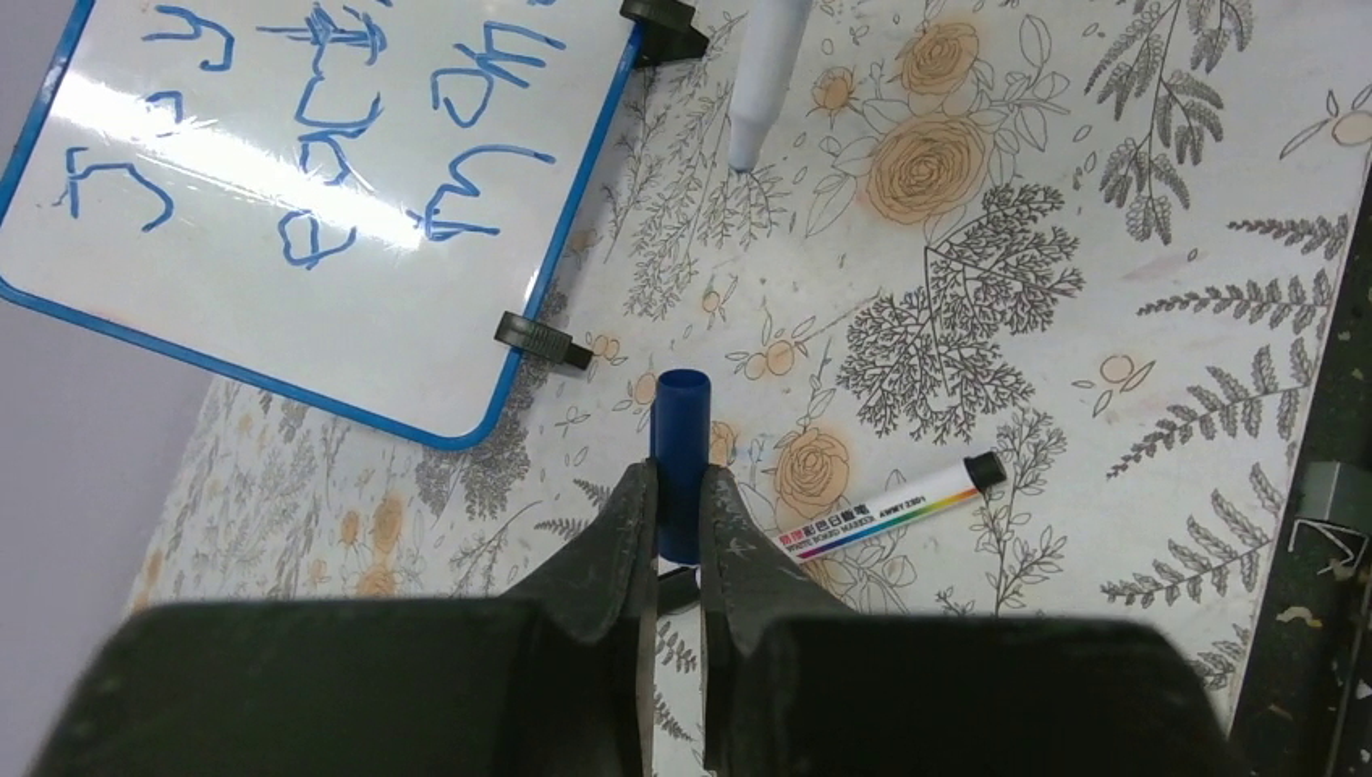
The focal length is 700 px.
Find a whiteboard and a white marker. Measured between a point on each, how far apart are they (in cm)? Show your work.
Whiteboard: at (293, 185), depth ≈ 28.5 cm
White marker: at (769, 88), depth ≈ 10.2 cm
Gap across the image ≈ 18.0 cm
Depth gap = 28.5 − 10.2 = 18.3 cm
Total distance = √(gap across the image² + depth gap²) = √(18.0² + 18.3²) = 25.7 cm
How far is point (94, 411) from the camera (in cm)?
55.6
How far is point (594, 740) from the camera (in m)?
0.055
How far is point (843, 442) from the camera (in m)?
0.218
